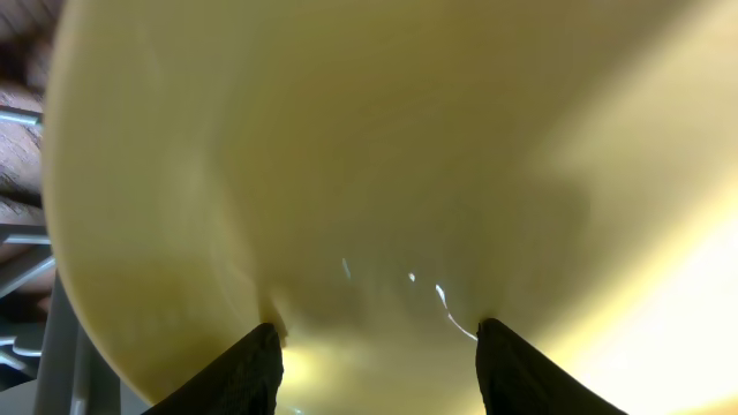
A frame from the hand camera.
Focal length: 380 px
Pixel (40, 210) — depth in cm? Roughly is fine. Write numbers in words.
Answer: Thirteen centimetres.
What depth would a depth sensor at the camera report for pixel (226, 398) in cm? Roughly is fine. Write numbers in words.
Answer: Seven centimetres.
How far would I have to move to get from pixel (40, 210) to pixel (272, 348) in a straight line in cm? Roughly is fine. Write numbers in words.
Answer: Ten centimetres.
